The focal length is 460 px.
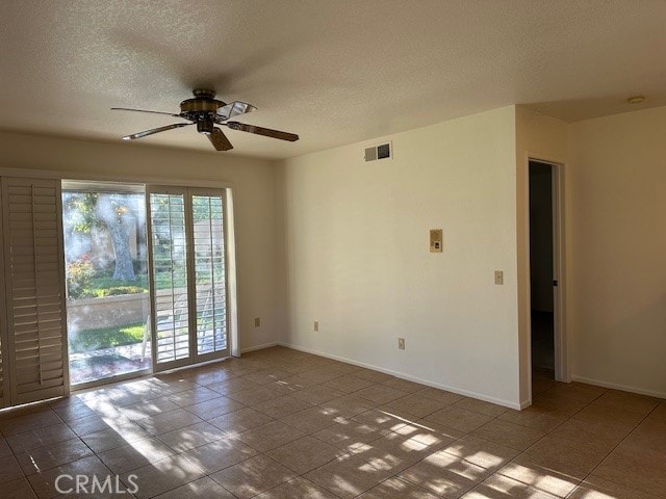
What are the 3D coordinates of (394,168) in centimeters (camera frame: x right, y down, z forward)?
(62, -81, 457)

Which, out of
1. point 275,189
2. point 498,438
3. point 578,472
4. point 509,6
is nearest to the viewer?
point 509,6

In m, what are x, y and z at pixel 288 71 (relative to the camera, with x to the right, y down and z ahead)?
(-0.27, -1.08, 2.75)

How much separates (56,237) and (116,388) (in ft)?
5.17

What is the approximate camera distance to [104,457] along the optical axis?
10.0ft

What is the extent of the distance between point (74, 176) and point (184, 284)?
1.57 m

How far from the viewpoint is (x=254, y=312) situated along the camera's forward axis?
5836mm

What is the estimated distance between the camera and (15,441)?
3350 mm

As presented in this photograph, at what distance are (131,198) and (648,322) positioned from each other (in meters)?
5.10

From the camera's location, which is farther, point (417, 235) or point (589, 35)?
point (417, 235)

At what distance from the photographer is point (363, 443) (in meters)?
3.19

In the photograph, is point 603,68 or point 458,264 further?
point 458,264

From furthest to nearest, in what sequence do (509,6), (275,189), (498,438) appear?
(275,189) > (498,438) > (509,6)

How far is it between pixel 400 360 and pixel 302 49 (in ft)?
10.5

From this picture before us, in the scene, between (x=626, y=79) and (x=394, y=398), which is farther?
(x=394, y=398)

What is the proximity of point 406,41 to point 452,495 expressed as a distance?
2470 mm

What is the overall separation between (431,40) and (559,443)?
2.71m

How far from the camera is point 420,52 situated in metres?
2.52

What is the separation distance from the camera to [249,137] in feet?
14.8

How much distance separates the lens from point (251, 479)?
2734mm

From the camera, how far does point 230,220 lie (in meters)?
5.55

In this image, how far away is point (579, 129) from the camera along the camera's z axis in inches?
166

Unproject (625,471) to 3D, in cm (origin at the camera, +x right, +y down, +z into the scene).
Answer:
(174, 132, 271)
